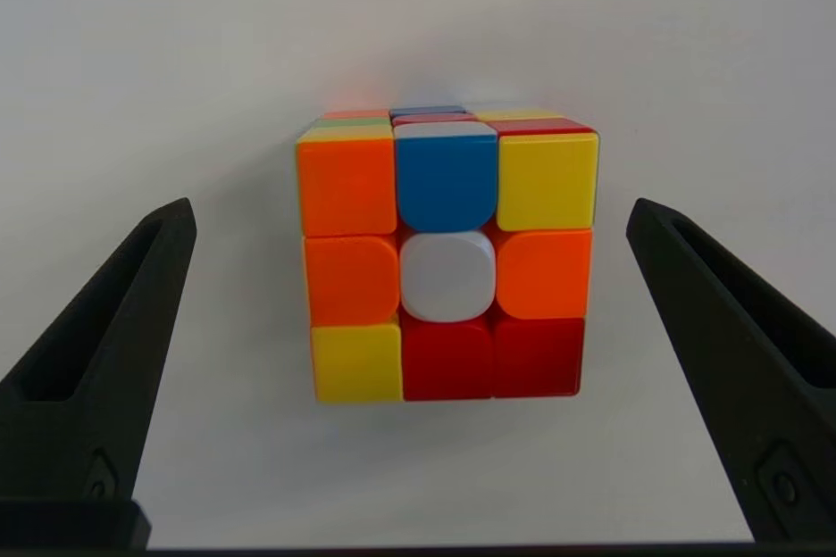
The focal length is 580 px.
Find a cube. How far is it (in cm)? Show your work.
Position in the image: (356, 351)
Edge pixels: (313, 363), (401, 358)
Apparent size = √((401 - 313)² + (363 - 358)²) = 88 px
Physical size ≈ 1.8 cm
Distance from the camera = focal length · physical size / apparent size = 580 · 1.8 / 88 = 11.9 cm
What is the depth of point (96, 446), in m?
0.073
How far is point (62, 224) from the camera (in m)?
0.171
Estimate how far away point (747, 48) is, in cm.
15.3
